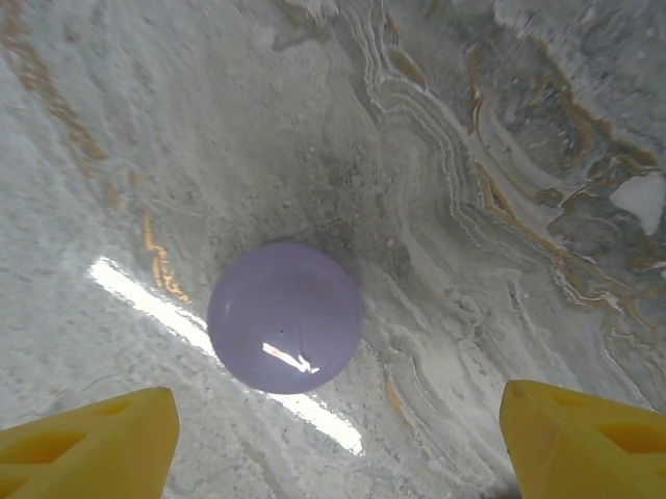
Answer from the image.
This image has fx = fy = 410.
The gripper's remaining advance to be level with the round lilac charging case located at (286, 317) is 3.5 cm.
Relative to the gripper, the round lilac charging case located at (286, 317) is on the left.
